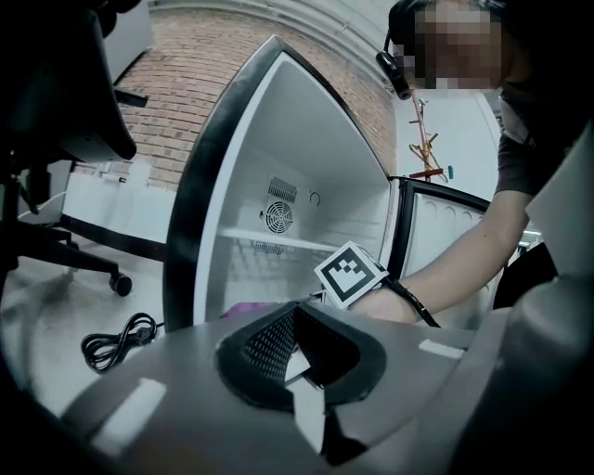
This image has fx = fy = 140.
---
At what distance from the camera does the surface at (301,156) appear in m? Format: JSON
{"estimate_m": 0.299}

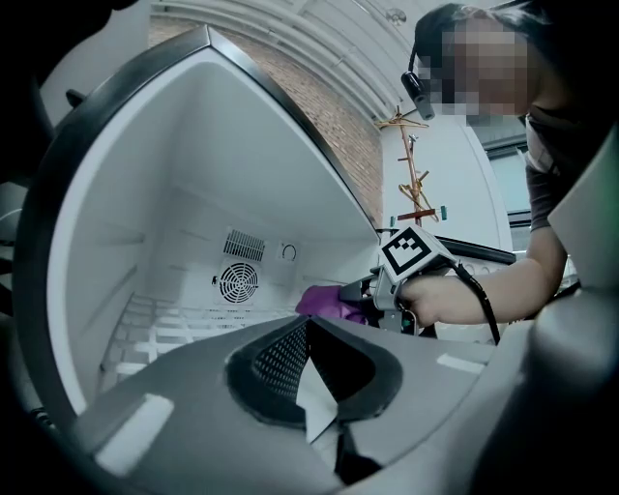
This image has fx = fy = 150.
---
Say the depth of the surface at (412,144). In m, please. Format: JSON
{"estimate_m": 0.688}

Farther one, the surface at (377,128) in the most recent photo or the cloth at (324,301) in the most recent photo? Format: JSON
{"estimate": "surface at (377,128) in the most recent photo"}

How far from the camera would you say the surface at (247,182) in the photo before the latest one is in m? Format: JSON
{"estimate_m": 0.298}

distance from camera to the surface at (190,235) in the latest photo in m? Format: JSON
{"estimate_m": 0.206}

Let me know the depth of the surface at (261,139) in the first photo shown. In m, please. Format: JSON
{"estimate_m": 0.255}

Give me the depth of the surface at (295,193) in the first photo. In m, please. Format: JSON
{"estimate_m": 0.394}

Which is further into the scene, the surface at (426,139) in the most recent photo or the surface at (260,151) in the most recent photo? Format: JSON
{"estimate": "surface at (426,139) in the most recent photo"}

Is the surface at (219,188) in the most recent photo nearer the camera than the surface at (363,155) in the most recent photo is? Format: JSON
{"estimate": true}

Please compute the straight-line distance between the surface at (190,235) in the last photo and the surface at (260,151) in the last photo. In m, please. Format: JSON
{"estimate_m": 0.189}

